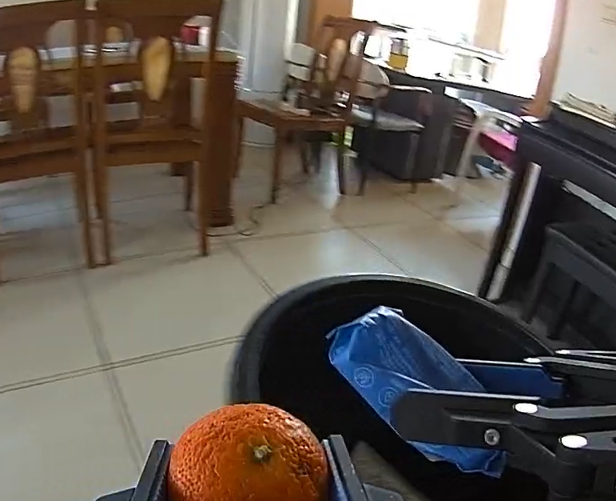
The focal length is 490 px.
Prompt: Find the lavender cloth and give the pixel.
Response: No lavender cloth in view

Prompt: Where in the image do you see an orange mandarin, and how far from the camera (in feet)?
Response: <248, 484>, 0.3ft

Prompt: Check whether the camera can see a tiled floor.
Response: Yes

